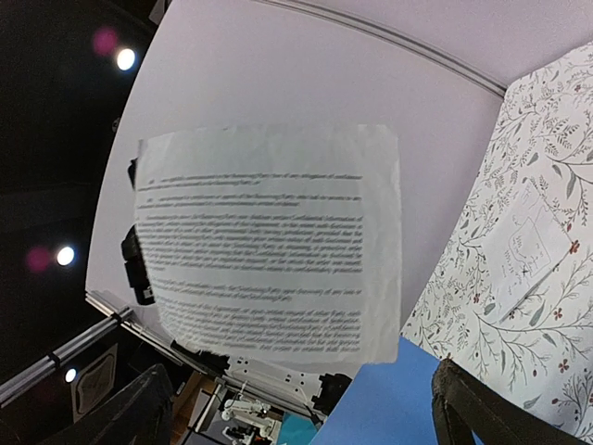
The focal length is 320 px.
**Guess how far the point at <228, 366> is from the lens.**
581 mm

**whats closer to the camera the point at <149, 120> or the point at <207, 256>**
the point at <207, 256>

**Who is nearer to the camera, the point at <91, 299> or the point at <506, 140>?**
the point at <506, 140>

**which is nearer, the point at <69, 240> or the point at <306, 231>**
the point at <306, 231>

